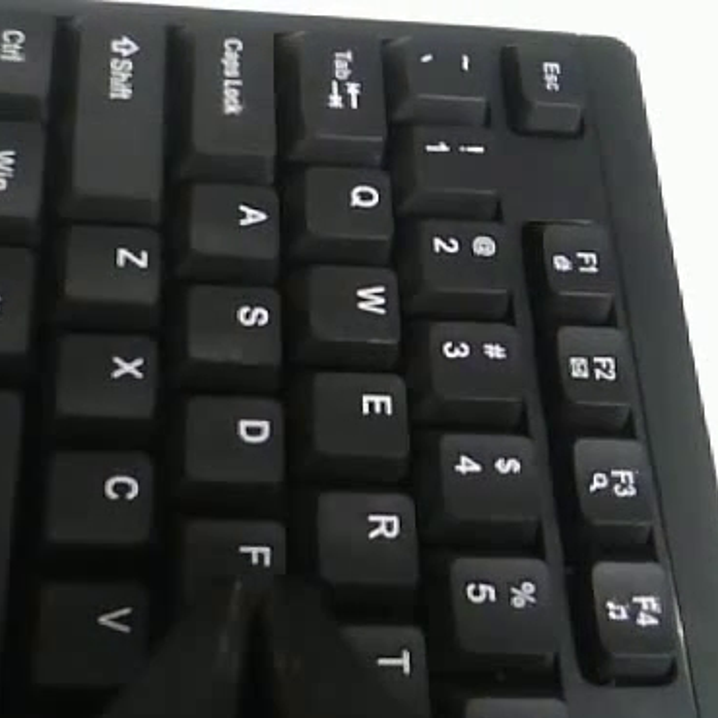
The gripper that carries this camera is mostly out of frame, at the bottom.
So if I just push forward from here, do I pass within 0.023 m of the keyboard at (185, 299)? no
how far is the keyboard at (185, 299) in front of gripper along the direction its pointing around 0.046 m
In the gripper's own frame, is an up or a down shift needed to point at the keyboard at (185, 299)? up
